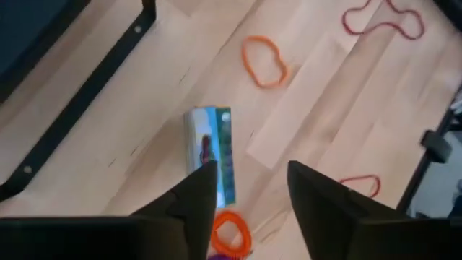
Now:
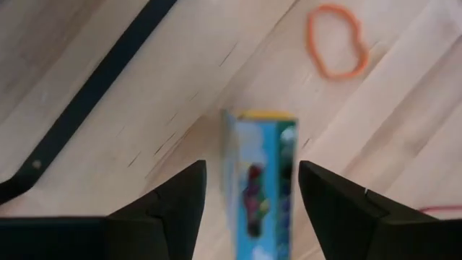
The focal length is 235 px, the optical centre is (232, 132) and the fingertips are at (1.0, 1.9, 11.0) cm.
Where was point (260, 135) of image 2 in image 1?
[207, 116]
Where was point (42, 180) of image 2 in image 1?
[33, 183]
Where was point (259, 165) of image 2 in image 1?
[209, 135]
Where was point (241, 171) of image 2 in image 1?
[197, 141]
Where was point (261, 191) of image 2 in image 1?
[211, 153]
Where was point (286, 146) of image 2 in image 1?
[225, 123]
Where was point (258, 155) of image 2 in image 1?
[207, 129]
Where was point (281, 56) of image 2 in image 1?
[225, 73]
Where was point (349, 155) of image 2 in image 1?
[284, 144]
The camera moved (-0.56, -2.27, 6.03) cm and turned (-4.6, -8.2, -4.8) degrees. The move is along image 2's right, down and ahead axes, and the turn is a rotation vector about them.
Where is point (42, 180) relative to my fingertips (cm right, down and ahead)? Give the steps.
Match in image 1: (33, 183)
Lens distortion: small
Corrected for the turn = (33, 183) rotated by (4.6, 8.2, 4.8) degrees = (84, 146)
Parallax in x = 84 - 42 = 42 px
Pixels from centre = 84 - 232 = -148 px
Depth = (focal length * move right - pixels from centre * move ahead) / parallax = (235 * (-0.56) - (-148) * 6.03) / 42 = (-131.6 - (-892.44)) / 42 = 760.84 / 42 = 18.1 cm
Right of the camera: about -14.9 cm
Down from the camera: about 3.8 cm
Offset = (right, down, depth) - fingertips = (-14.9, 3.8, 18.1) - (1.0, 1.9, 11.0) = (-15.9, 1.9, 7.1) cm
Would closing now pinch that exact spot? no
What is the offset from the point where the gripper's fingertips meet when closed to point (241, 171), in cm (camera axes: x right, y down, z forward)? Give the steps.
Match in image 1: (197, 141)
Lens distortion: small
Corrected for the turn = (197, 141) rotated by (4.6, 8.2, 4.8) degrees = (231, 121)
Parallax in y = 121 - 171 = -50 px
Pixels from centre = 121 - 132 = -11 px
Depth = (focal length * move down - pixels from centre * move ahead) / parallax = (235 * (-2.27) - (-11) * 6.03) / (-50) = (-533.45 - (-66.33)) / (-50) = -467.12 / (-50) = 9.3 cm
Right of the camera = (x - centre x) * depth / focal length = (241 - 232) * 9.3 / 235 = 0.4 cm
Down from the camera = (y - centre y) * depth / focal length = (171 - 132) * 9.3 / 235 = 1.5 cm
Offset = (right, down, depth) - fingertips = (0.4, 1.5, 9.3) - (1.0, 1.9, 11.0) = (-0.6, -0.4, -1.7) cm
Would closing now pinch that exact spot? yes
